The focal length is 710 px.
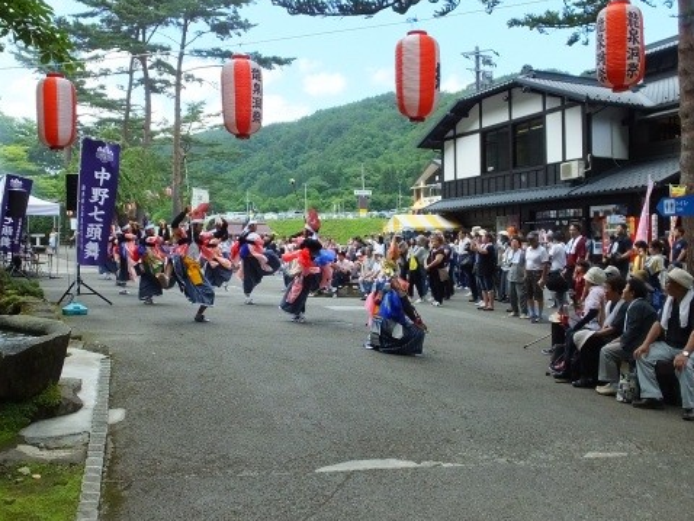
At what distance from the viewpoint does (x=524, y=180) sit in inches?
1009

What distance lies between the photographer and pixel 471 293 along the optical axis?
63.7 feet

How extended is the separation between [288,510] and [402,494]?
82cm

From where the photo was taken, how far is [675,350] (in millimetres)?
7543

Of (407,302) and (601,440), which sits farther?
(407,302)

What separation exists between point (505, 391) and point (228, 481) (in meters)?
4.04

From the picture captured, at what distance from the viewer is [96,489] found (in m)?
4.77

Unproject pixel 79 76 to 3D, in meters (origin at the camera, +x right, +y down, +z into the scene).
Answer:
(-14.98, -10.32, 39.78)

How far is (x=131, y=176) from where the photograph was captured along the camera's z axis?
119 ft

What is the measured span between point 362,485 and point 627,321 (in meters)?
4.10

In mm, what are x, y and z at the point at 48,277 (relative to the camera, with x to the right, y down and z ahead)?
(-9954, 579, 23840)

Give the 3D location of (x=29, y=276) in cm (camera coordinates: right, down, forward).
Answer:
(-1000, 50, 2253)

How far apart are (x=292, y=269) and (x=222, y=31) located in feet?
76.3

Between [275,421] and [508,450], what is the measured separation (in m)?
2.14

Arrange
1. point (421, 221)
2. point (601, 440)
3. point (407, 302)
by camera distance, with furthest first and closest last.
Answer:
point (421, 221), point (407, 302), point (601, 440)

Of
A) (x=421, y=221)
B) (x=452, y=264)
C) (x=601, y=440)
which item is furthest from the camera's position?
(x=421, y=221)

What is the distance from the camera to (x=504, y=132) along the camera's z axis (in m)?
27.2

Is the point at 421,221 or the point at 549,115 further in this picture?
the point at 421,221

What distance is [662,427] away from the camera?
686 cm

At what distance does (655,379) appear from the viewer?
7.62m

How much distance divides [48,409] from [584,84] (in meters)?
23.4

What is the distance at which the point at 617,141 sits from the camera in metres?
23.3

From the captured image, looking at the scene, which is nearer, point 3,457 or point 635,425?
point 3,457
